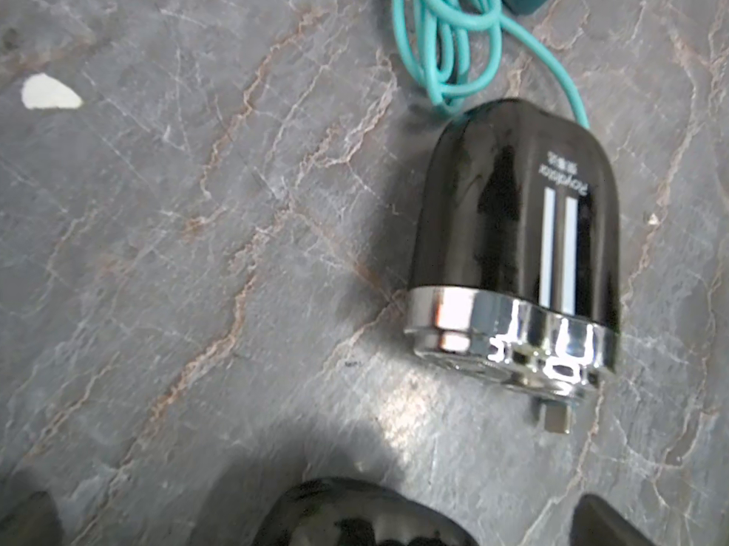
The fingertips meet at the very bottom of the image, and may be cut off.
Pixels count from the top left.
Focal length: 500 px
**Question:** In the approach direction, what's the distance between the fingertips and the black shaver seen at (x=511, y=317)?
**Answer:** Approximately 3.0 cm.

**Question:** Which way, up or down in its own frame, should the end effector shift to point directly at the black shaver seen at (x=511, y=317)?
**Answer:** Up.

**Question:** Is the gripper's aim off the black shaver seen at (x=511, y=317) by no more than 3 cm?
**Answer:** No.

